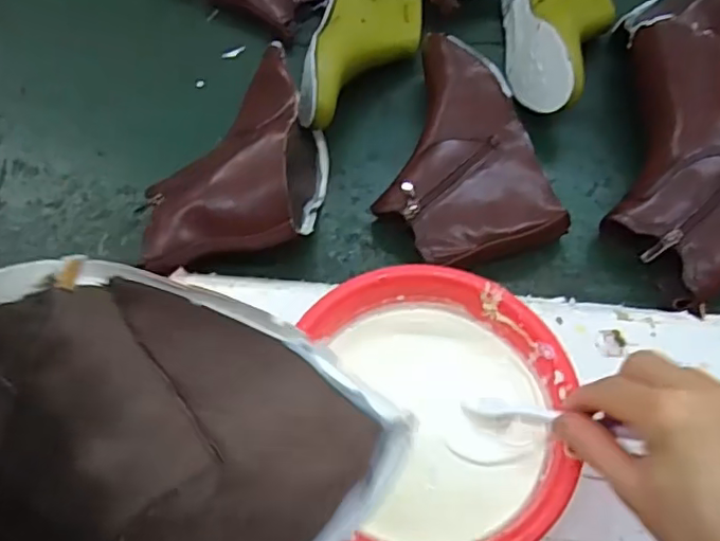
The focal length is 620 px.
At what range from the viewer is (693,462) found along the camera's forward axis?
286mm

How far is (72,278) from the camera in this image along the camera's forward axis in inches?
9.15

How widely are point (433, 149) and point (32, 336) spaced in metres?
0.43

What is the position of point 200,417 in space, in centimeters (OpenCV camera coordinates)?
(-6.8, 6.3, 26.1)

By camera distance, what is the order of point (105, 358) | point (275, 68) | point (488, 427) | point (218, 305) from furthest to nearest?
point (275, 68)
point (488, 427)
point (218, 305)
point (105, 358)

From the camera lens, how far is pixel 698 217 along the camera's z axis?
20.70 inches

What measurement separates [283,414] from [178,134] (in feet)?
1.51

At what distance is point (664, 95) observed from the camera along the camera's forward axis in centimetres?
59.0

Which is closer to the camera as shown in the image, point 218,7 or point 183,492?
point 183,492

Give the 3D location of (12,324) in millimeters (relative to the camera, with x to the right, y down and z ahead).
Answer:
(-126, 20, 219)

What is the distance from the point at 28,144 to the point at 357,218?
365mm

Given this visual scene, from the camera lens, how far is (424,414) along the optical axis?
420 millimetres

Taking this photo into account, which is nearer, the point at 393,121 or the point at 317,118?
the point at 317,118

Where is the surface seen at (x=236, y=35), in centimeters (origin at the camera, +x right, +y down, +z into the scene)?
(-14.8, -28.1, 73.7)

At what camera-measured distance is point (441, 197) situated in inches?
21.68

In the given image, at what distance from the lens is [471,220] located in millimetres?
540

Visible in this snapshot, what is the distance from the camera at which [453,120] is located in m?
0.59

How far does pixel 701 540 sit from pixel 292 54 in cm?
62.5

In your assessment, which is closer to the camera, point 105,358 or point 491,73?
point 105,358

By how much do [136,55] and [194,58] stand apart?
70mm

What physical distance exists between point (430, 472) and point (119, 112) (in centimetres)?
51.4

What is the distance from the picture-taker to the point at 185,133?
2.155 ft

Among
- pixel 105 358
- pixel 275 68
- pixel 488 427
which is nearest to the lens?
pixel 105 358
